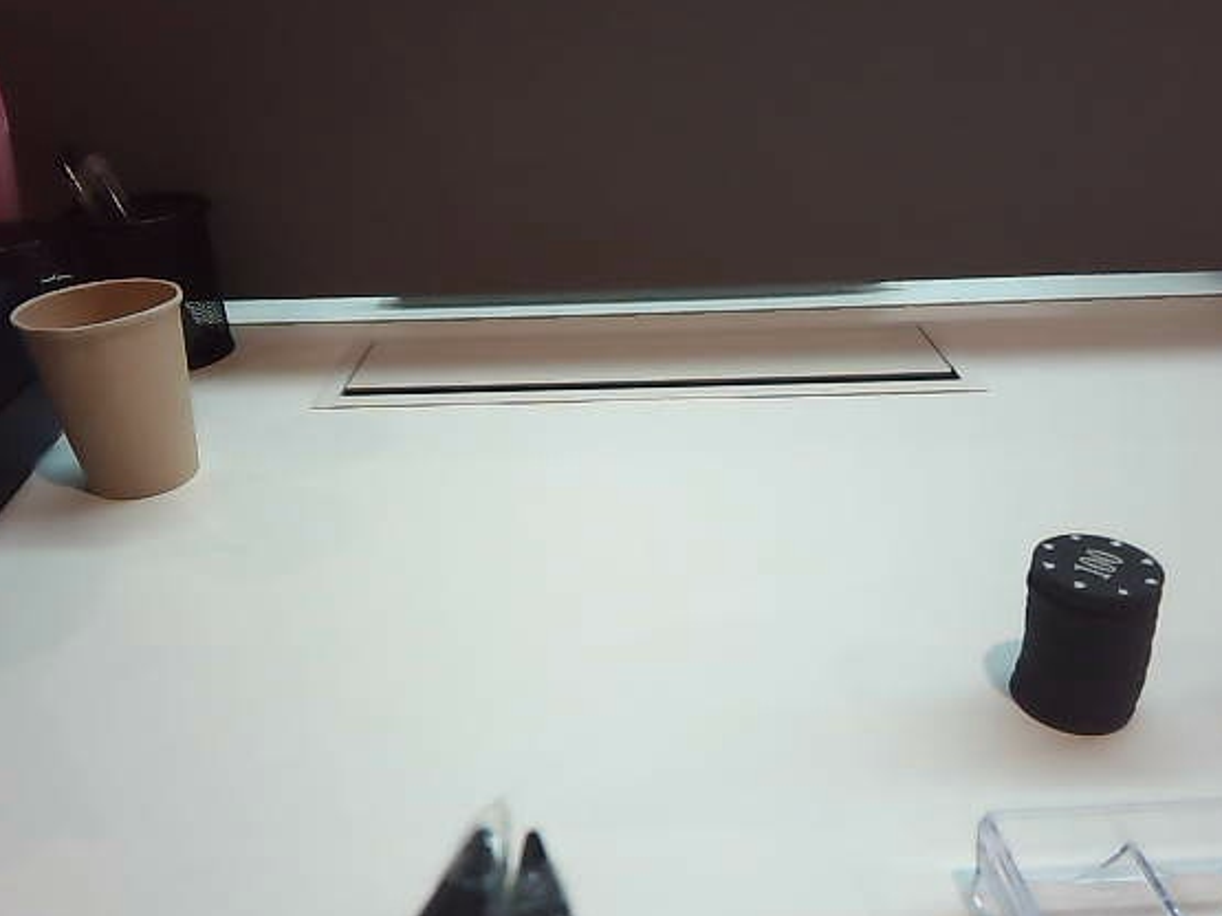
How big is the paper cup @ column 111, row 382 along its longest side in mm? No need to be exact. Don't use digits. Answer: one hundred nine millimetres
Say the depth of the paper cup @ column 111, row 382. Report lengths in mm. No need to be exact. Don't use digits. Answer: four hundred sixty-three millimetres
